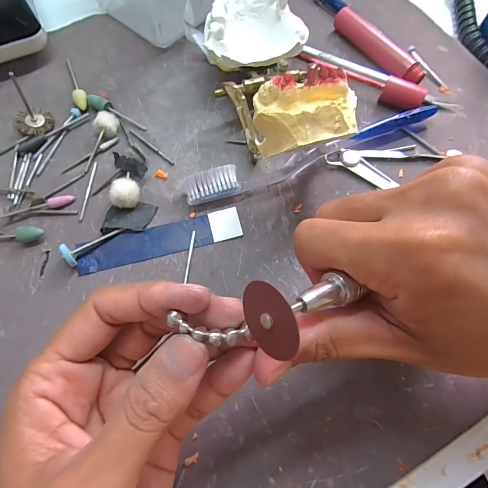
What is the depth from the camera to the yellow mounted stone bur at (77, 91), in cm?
24.9
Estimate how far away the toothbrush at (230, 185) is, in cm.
23.0
